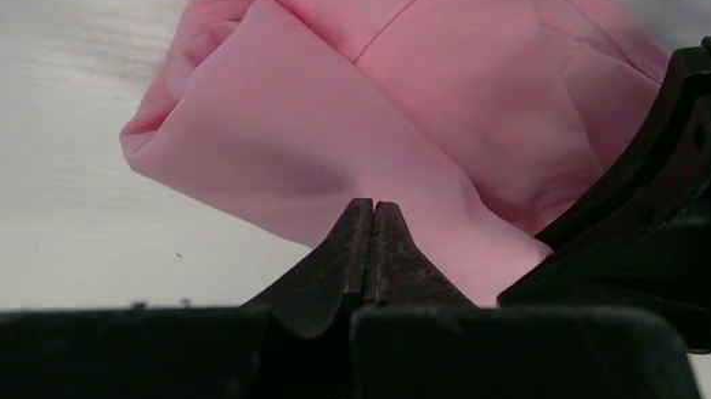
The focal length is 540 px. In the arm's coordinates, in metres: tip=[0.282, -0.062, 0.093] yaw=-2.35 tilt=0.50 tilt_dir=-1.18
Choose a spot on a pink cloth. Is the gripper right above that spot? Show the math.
Pink cloth: pixel (394, 41)
Spot straight below the gripper: (359, 162)
Gap right in the picture ≈ 0.021 m
Gap up in the picture ≈ 0.030 m
Picture right, in the arm's axes = (cos(yaw), sin(yaw)) = (cos(-2.35), sin(-2.35)) = (-0.703, -0.711)
Picture up, in the arm's axes = (-sin(yaw), cos(yaw)) = (0.711, -0.703)
Move = gap right × picture right + gap up × picture up = 0.021 × (-0.703, -0.711) + 0.030 × (0.711, -0.703) = (0.007, -0.036) m
Goal = tip + move = (0.282, -0.062) + (0.007, -0.036) = (0.289, -0.098) m
Distance to move = √(0.007² + (-0.036)²) = 0.037 m
Lined up (within 0.02 m)? 0.037 ≥ 0.02, so no
